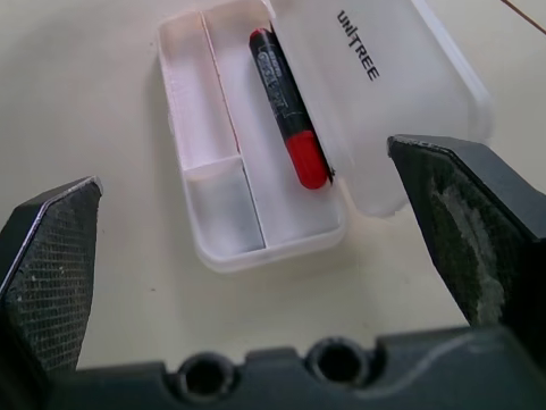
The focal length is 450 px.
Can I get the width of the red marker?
0.018 metres.
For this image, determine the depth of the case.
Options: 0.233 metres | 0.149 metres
0.233 metres
